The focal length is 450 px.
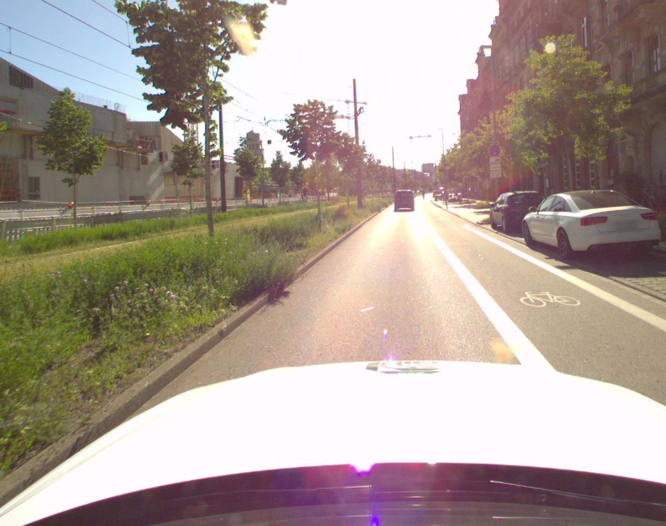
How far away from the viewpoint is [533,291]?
6.53 m

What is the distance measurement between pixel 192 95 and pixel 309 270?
388 centimetres

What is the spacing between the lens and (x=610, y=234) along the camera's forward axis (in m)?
8.25

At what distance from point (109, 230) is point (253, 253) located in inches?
528

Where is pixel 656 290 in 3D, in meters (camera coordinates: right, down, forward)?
(4.68, 0.42, 6.02)

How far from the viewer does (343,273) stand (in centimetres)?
870

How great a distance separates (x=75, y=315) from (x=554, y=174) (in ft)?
111

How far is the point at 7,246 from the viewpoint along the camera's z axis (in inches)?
600

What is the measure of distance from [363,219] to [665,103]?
15.0 meters

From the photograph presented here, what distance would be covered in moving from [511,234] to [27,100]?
41.1m

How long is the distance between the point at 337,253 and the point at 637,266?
22.0ft

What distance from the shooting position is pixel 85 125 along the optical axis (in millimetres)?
19052

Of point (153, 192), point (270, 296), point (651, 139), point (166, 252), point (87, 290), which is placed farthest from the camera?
point (153, 192)

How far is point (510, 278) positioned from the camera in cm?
756

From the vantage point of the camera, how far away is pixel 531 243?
470 inches

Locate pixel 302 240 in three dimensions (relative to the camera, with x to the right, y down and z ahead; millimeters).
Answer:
(-814, -679, 13486)

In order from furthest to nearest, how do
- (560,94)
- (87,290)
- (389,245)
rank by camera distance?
(560,94) → (389,245) → (87,290)

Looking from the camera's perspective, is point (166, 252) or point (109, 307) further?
point (166, 252)

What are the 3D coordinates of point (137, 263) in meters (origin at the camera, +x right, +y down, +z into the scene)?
(-2.57, -0.04, 6.55)

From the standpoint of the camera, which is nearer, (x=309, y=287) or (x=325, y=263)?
(x=309, y=287)

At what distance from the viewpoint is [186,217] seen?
2814 cm

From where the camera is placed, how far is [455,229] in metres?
17.3

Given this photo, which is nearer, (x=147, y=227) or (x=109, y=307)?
(x=109, y=307)
